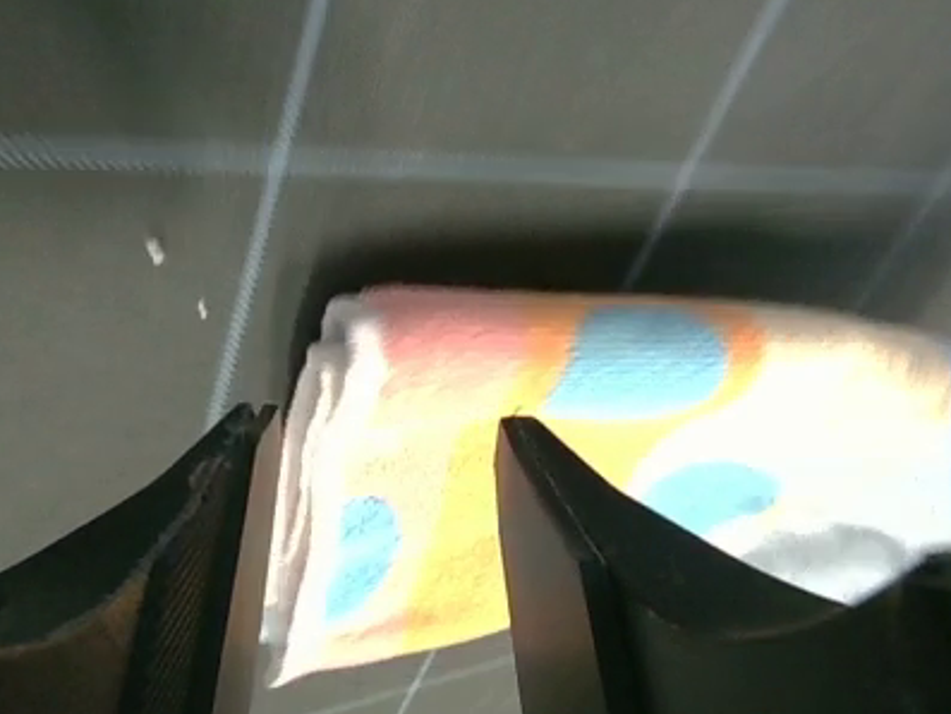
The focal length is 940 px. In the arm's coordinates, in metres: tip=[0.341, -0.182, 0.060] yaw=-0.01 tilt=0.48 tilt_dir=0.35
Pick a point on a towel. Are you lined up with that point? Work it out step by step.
Towel: at (830, 446)
Where the gripper would land: (268, 244)
Gap right in the image ≈ 0.127 m
Gap up in the image ≈ -0.071 m
Image right, in the arm's axes = (cos(yaw), sin(yaw)) = (cos(-0.01), sin(-0.01)) = (1.000, -0.010)
Image up, in the arm's axes = (-sin(yaw), cos(yaw)) = (0.010, 1.000)
Move = gap right × image right + gap up × image up = 0.127 × (1.000, -0.010) + (-0.071) × (0.010, 1.000) = (0.126, -0.072) m
Goal = tip + move = (0.341, -0.182) + (0.126, -0.072) = (0.467, -0.254) m
Distance to move = √(0.126² + (-0.072)²) = 0.145 m
Lined up (within 0.02 m)? 0.145 ≥ 0.02, so no
